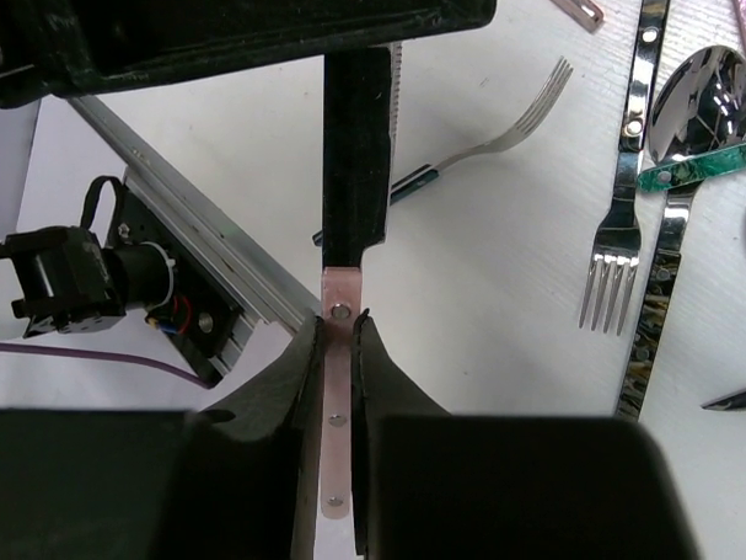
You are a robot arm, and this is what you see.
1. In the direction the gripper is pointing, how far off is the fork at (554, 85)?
About 180mm
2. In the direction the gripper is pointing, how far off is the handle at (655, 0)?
About 179mm
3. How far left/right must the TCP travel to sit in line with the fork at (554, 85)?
Right: 117mm
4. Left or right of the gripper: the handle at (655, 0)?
Right
